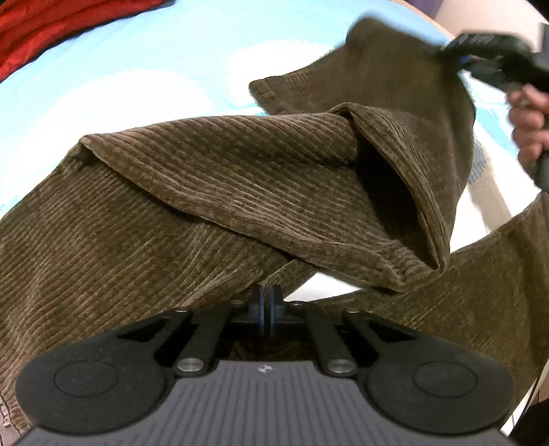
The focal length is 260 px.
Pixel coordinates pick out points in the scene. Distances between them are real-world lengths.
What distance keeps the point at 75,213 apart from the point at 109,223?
4.2 cm

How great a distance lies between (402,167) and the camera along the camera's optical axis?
0.155 meters

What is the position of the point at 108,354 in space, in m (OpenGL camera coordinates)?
(-0.046, -0.036, -0.057)

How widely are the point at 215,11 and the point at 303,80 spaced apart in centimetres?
28.5

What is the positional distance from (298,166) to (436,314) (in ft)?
0.555

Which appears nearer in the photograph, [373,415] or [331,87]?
[373,415]

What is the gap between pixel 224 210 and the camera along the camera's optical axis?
0.175 meters

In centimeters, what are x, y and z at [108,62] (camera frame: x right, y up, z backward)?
(-23.2, 24.2, -26.0)

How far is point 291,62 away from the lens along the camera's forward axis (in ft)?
0.895

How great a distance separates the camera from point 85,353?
5.5cm

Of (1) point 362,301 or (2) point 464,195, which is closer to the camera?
(1) point 362,301

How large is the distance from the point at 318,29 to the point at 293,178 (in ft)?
1.100

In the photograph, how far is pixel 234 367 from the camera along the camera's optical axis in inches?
2.37

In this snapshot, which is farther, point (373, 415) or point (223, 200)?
point (223, 200)

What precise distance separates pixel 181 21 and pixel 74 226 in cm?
39.4

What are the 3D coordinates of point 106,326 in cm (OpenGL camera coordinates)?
(-11.4, -6.9, -14.6)

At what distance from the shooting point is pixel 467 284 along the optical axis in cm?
18.3

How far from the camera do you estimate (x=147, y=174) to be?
170 millimetres

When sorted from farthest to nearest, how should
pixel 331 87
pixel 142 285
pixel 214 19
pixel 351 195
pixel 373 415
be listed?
pixel 214 19 → pixel 331 87 → pixel 351 195 → pixel 142 285 → pixel 373 415

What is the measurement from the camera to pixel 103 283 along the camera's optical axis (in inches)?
6.16

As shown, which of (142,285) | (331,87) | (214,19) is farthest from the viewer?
(214,19)

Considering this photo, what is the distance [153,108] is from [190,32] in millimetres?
199

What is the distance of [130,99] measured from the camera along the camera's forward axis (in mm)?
227
